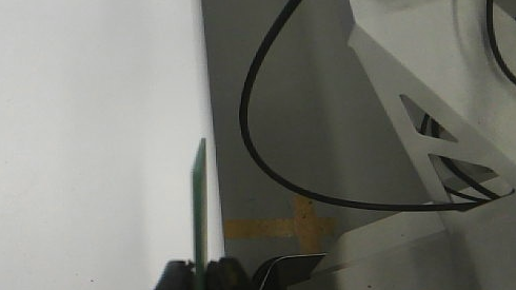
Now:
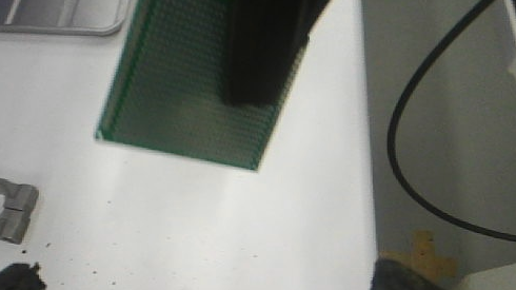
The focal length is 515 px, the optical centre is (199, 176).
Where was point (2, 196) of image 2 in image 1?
out of view
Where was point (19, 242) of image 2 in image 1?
out of view
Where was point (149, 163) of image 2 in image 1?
out of view
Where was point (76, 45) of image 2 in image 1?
out of view
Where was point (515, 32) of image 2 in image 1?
[352, 6]
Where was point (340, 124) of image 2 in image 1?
[185, 118]
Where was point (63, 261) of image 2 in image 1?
out of view
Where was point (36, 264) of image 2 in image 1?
out of view
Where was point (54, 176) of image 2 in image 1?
out of view
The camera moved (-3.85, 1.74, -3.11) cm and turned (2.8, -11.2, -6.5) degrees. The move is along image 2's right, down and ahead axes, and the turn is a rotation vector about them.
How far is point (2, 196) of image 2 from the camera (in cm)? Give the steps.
Match in image 1: out of view, so can't triangulate
Depth: about 34.3 cm
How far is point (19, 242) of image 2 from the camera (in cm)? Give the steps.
Match in image 1: out of view, so can't triangulate
Depth: about 32.5 cm
